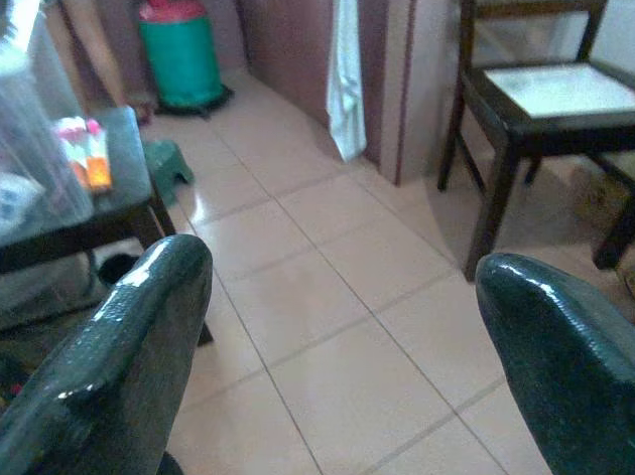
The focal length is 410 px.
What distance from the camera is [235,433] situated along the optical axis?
78.7cm

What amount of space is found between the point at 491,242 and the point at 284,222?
1.874ft

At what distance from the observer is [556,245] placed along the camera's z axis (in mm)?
1096

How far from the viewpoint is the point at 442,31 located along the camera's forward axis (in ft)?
3.422

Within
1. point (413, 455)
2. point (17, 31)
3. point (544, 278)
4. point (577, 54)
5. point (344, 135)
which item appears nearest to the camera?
point (544, 278)

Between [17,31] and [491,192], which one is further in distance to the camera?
[491,192]

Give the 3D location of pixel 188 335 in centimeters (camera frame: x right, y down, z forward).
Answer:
(-2.7, 2.1, 8.7)

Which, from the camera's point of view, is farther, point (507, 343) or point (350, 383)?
point (350, 383)

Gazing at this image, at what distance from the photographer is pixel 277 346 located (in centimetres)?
91.2

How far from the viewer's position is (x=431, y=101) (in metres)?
1.170

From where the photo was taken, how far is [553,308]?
0.236ft

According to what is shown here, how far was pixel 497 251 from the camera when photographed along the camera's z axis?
1.094 metres

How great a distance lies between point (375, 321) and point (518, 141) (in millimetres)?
480

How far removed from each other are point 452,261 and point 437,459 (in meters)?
0.492

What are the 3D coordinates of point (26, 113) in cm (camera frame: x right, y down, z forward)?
(-34.7, -14.9, 49.0)

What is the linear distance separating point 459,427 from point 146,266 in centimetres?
83.0

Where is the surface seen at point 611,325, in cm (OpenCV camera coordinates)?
(4.7, 1.4, 6.5)

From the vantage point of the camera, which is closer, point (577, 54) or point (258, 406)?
point (258, 406)

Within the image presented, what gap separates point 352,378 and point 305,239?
0.435 metres

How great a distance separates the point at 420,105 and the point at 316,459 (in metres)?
0.931

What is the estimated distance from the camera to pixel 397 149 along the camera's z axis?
48.85 inches

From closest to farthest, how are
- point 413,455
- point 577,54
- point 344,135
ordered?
point 413,455 < point 577,54 < point 344,135

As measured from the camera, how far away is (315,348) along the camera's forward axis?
90.2 centimetres
